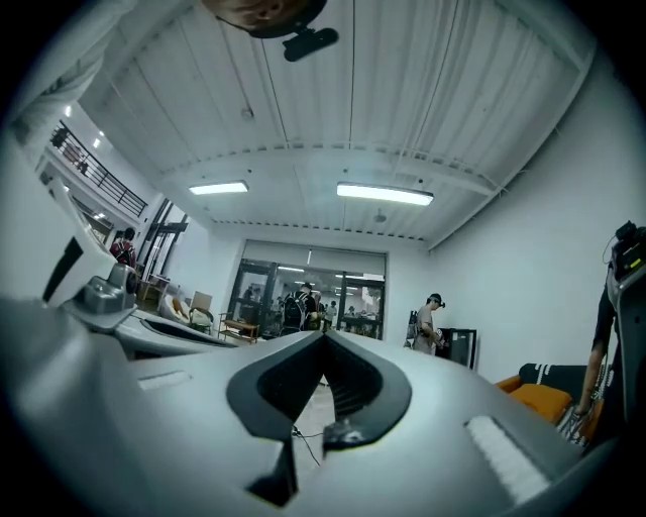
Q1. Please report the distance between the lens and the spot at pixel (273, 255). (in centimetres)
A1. approximately 343.4 cm

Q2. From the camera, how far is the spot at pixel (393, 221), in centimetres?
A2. approximately 261.9 cm

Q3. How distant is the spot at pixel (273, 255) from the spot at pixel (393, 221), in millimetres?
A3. approximately 2659 mm

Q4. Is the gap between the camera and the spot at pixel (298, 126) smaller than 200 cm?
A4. yes

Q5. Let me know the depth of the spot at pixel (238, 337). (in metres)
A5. approximately 2.361 m

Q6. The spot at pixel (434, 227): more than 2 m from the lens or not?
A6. yes

